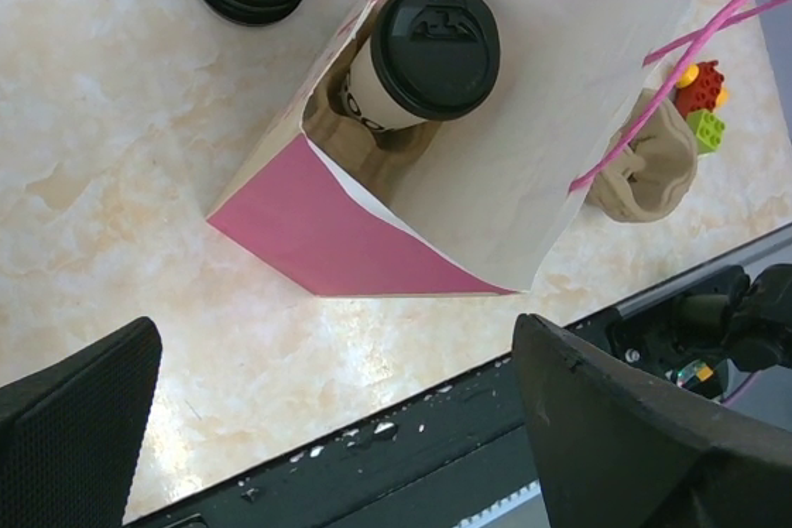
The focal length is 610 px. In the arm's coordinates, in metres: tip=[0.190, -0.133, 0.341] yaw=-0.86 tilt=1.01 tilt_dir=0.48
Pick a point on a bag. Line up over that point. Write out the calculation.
Bag: at (436, 216)
Where the gripper would land: (179, 317)
Gap right in the picture: about 0.140 m
Gap up in the picture: about 0.064 m
Picture right, in the arm's axes = (cos(yaw), sin(yaw)) = (cos(-0.86), sin(-0.86)) = (0.652, -0.758)
Picture up, in the arm's axes = (-sin(yaw), cos(yaw)) = (0.758, 0.652)
Move = gap right * picture right + gap up * picture up = 0.140 * (0.652, -0.758) + 0.064 * (0.758, 0.652) = (0.140, -0.064) m
Goal = tip + move = (0.190, -0.133) + (0.140, -0.064) = (0.330, -0.197) m
Length of the move = sqrt(0.140^2 + (-0.064)^2) = 0.154 m
Lined up before moving (within 0.02 m)? 0.154 >= 0.02, so no
